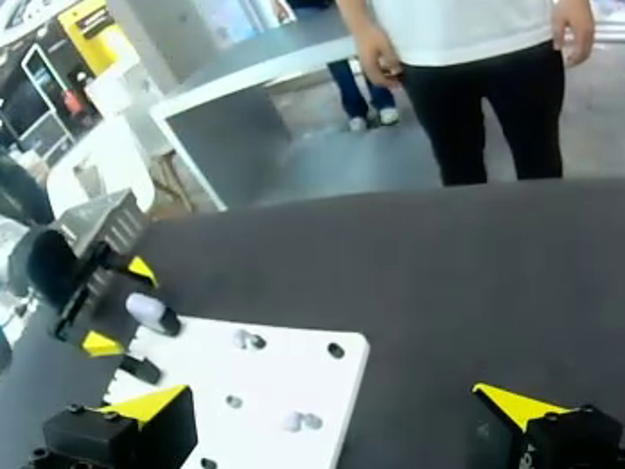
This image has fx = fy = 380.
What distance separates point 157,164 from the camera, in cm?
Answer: 219.0 centimeters
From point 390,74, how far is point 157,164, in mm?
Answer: 1858 millimeters
